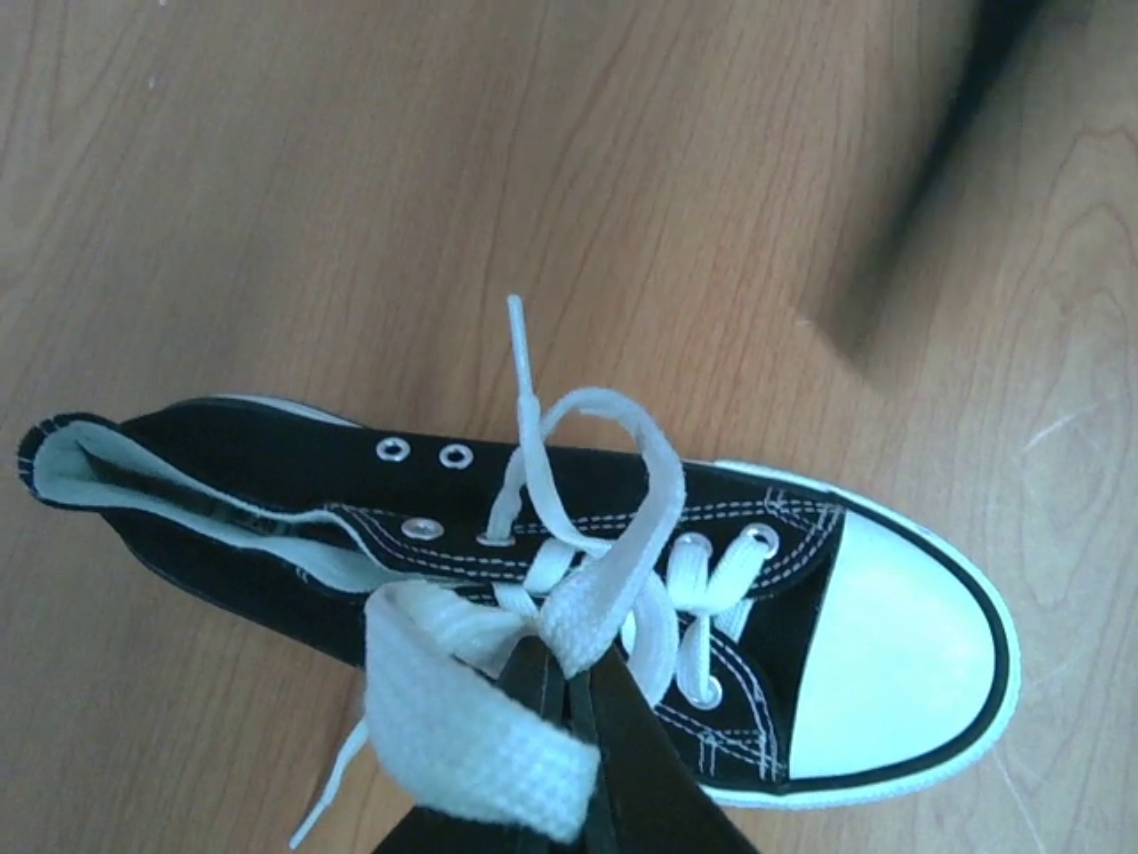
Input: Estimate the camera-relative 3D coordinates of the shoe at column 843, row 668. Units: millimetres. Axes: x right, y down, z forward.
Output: 68, 58, 168
